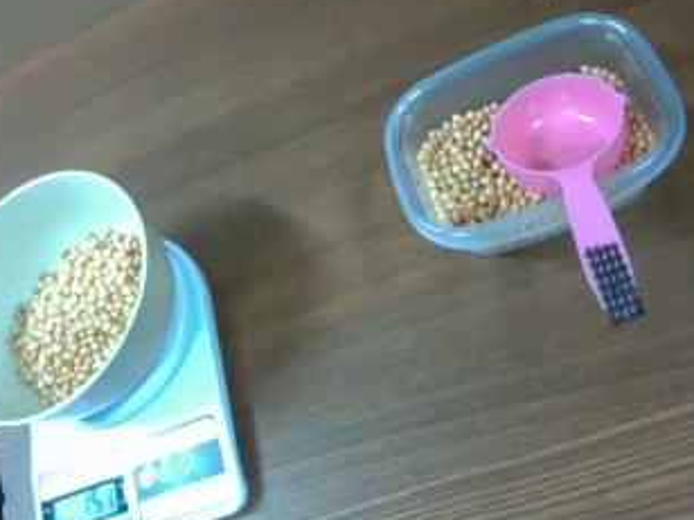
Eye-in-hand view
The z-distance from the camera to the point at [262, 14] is 626 millimeters.
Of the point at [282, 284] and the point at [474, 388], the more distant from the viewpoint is the point at [282, 284].
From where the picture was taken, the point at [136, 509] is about 479 millimeters away.
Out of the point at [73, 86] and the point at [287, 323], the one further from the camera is the point at [73, 86].
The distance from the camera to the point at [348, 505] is 446 millimeters.
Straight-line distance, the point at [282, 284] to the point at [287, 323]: 29 millimeters.
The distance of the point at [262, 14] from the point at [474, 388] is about 374 millimeters.
